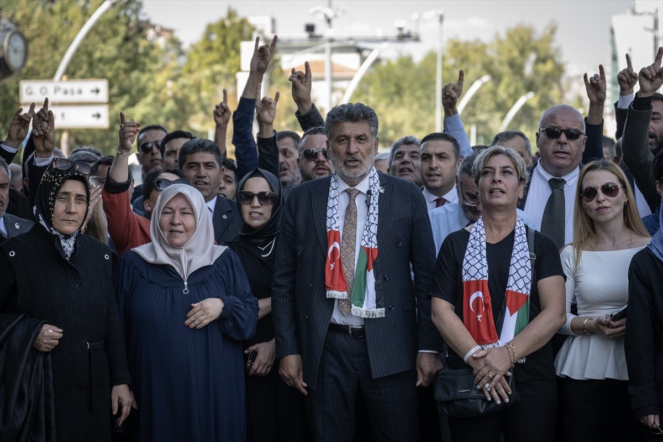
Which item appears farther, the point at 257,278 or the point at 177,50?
the point at 177,50

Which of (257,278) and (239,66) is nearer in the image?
(257,278)

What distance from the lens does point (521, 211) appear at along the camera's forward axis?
553cm

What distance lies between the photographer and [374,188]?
192 inches

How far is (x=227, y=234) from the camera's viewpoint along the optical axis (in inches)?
251

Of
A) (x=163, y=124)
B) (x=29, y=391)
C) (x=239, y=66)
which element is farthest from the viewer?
(x=239, y=66)

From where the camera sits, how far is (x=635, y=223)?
4863mm

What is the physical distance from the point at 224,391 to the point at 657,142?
4.00 metres

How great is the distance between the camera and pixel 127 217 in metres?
5.56

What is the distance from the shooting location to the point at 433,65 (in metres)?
64.1

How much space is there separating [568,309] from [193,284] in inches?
93.9

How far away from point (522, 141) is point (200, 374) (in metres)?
4.20

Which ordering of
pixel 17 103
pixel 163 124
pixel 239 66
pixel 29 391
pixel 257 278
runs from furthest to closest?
1. pixel 239 66
2. pixel 163 124
3. pixel 17 103
4. pixel 257 278
5. pixel 29 391

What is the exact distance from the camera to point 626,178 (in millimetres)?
4863

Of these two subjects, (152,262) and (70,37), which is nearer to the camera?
(152,262)

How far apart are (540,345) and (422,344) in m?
0.70

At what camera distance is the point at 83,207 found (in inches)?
185

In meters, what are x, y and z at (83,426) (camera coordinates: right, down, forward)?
(-1.47, 1.22, 4.55)

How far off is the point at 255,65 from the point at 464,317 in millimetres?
3592

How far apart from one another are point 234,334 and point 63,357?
1.02 metres

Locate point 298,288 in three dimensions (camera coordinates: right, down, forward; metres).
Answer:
(-0.21, 0.43, 4.87)

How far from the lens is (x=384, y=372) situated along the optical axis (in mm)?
4605

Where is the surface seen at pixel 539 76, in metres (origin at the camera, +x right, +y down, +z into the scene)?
(15.05, -10.43, 55.59)
